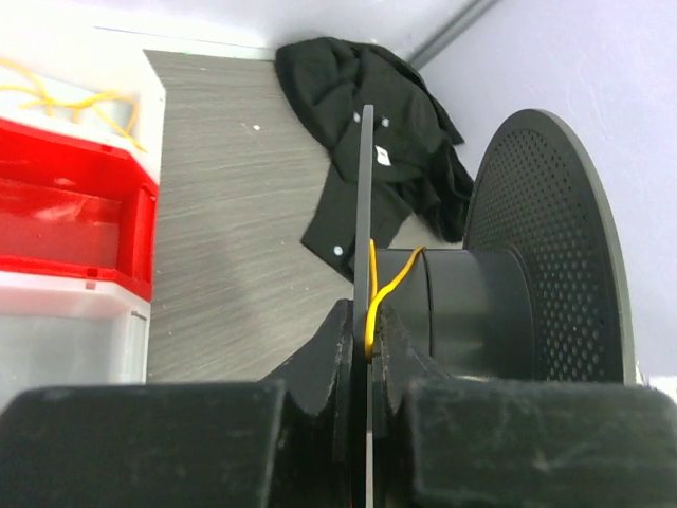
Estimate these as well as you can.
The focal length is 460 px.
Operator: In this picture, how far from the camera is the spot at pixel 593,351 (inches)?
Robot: 5 inches
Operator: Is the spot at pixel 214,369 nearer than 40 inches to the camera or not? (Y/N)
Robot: Y
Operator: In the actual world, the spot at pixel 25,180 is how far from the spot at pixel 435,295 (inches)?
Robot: 16 inches
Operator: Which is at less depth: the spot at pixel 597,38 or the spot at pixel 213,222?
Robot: the spot at pixel 213,222
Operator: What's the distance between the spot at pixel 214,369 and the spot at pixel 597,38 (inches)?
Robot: 28 inches
